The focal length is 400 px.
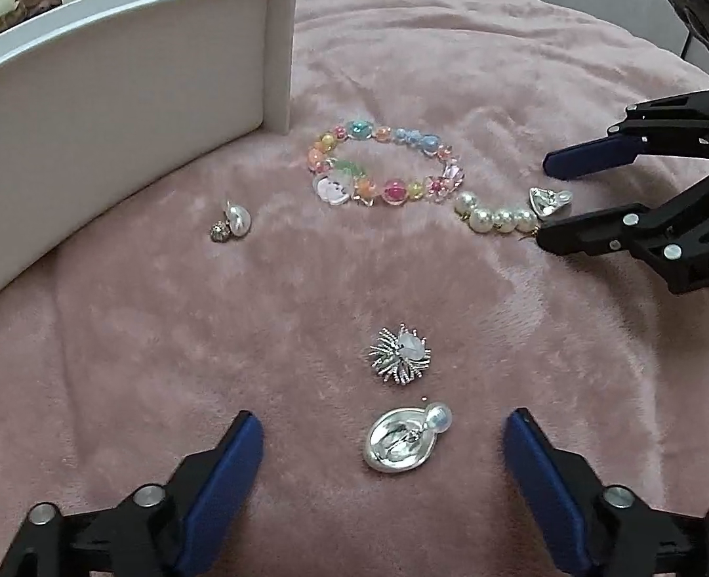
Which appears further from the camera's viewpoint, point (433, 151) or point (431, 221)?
point (433, 151)

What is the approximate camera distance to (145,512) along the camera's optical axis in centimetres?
6.6

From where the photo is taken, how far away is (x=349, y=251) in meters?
0.161

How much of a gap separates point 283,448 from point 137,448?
4.8 cm

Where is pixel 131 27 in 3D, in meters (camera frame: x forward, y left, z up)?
(0.122, 0.093, 0.109)

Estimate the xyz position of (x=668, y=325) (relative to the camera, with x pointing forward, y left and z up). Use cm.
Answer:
(14.5, -14.5, -1.5)

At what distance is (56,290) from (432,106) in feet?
0.772

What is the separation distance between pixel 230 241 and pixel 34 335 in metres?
0.097

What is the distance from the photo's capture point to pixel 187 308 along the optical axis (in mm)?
140

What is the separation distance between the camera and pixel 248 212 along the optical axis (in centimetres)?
17.4

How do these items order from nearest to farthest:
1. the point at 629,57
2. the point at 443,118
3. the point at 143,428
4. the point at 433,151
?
the point at 143,428 < the point at 433,151 < the point at 443,118 < the point at 629,57

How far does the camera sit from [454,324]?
14.2 centimetres

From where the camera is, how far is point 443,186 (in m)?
0.187

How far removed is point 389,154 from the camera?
204 mm

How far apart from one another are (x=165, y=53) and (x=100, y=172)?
0.063 metres

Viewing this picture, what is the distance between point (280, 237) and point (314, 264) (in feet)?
0.067

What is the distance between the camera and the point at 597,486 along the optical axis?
71mm

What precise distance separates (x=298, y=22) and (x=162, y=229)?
314mm

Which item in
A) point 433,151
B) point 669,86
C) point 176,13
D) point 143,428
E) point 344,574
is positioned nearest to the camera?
point 344,574

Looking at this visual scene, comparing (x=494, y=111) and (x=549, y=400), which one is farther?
(x=494, y=111)

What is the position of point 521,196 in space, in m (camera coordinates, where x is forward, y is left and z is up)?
(0.188, -0.083, 0.047)

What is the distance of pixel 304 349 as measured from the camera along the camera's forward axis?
13.4 centimetres

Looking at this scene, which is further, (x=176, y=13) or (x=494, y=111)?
(x=494, y=111)
